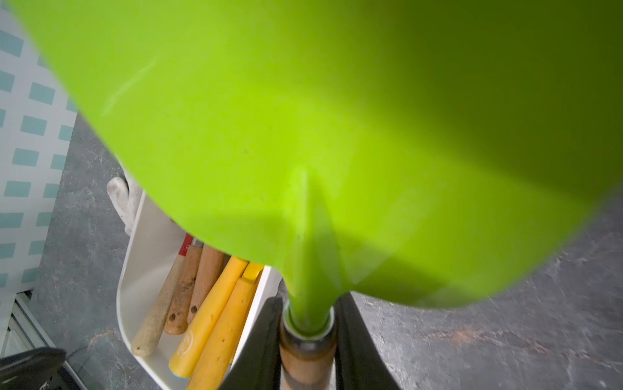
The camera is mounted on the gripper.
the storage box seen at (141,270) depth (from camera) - 248 millimetres.
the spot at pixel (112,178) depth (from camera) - 372 millimetres.
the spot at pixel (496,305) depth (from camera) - 169 millimetres.
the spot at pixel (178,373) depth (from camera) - 185 millimetres.
